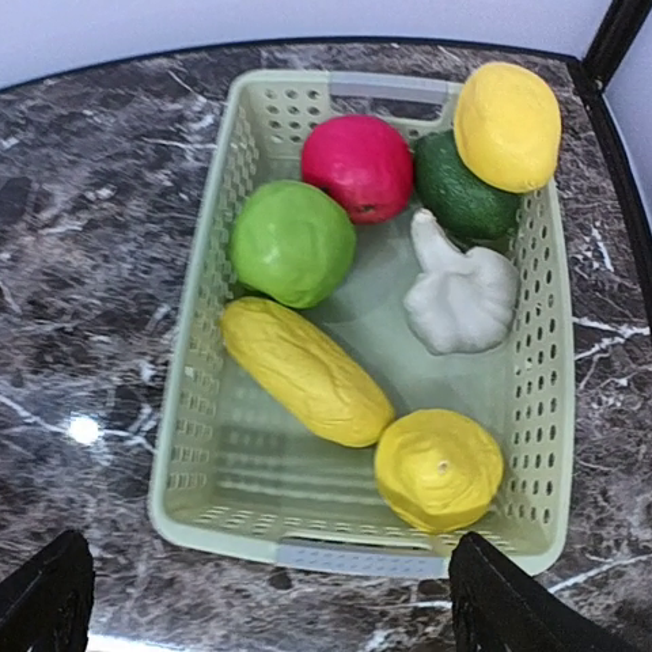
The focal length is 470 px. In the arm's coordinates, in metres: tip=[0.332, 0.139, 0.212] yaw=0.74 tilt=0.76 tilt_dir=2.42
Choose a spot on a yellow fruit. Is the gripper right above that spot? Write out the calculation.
Yellow fruit: at (302, 367)
Going straight down, the gripper lands at: (305, 504)
Offset right in the picture ≈ 0.001 m
Offset up in the picture ≈ 0.079 m
Picture right, in the arm's axes = (cos(yaw), sin(yaw)) = (cos(0.74), sin(0.74)) = (0.738, 0.674)
Picture up, in the arm's axes = (-sin(yaw), cos(yaw)) = (-0.674, 0.738)
Move = offset right × picture right + offset up × picture up = 0.001 × (0.738, 0.674) + 0.079 × (-0.674, 0.738) = (-0.053, 0.059) m
New position = tip + move = (0.332, 0.139) + (-0.053, 0.059) = (0.279, 0.198) m
Length of the move = √((-0.053)² + 0.059²) = 0.079 m
Lined up (within 0.02 m)? 0.079 ≥ 0.02, so no
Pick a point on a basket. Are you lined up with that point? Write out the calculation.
Basket: at (247, 485)
Going straight down, the gripper lands at: (305, 504)
Offset right in the picture ≈ -0.037 m
Offset up in the picture ≈ 0.012 m
Picture right, in the arm's axes = (cos(yaw), sin(yaw)) = (cos(0.74), sin(0.74)) = (0.738, 0.674)
Picture up, in the arm's axes = (-sin(yaw), cos(yaw)) = (-0.674, 0.738)
Move = offset right × picture right + offset up × picture up = -0.037 × (0.738, 0.674) + 0.012 × (-0.674, 0.738) = (-0.035, -0.016) m
New position = tip + move = (0.332, 0.139) + (-0.035, -0.016) = (0.297, 0.123) m
Length of the move = √((-0.035)² + (-0.016)²) = 0.038 m
Lined up (within 0.02 m)? 0.038 ≥ 0.02, so no
